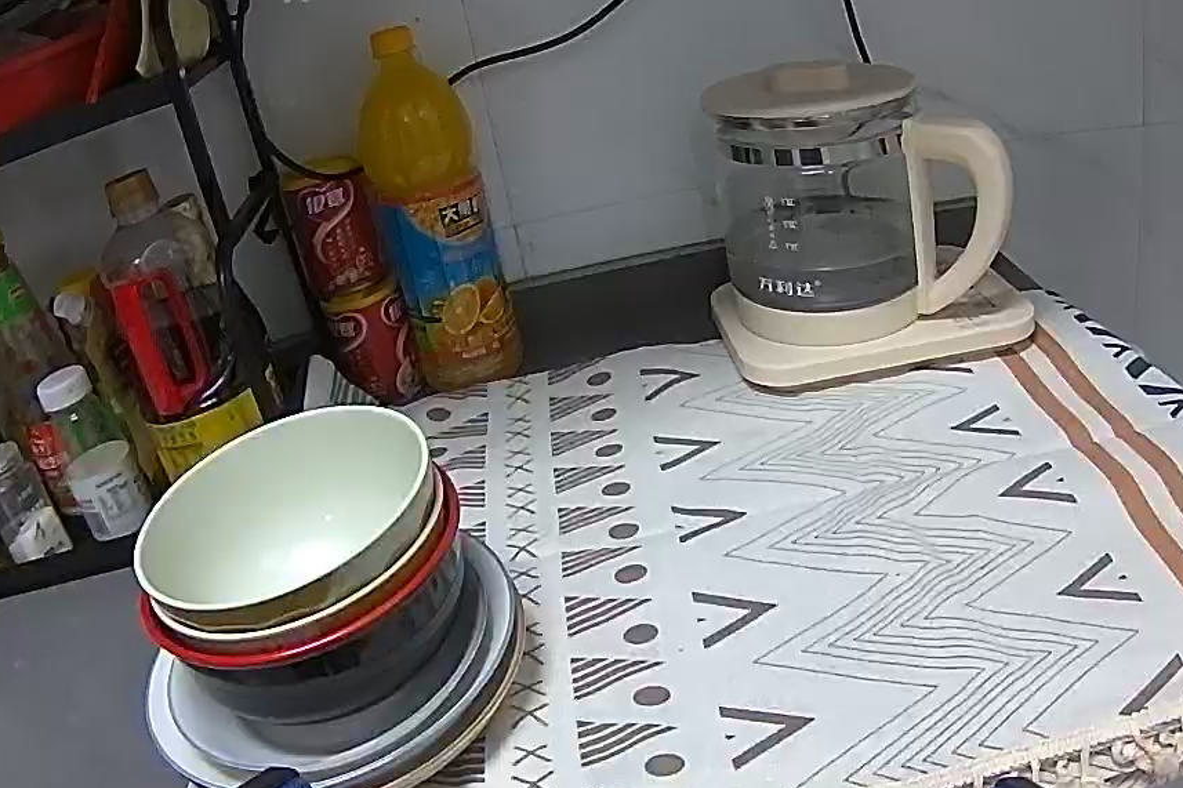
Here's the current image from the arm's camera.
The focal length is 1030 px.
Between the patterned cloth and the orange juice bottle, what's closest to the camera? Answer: the patterned cloth
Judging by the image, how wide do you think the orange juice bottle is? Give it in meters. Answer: 0.077 m
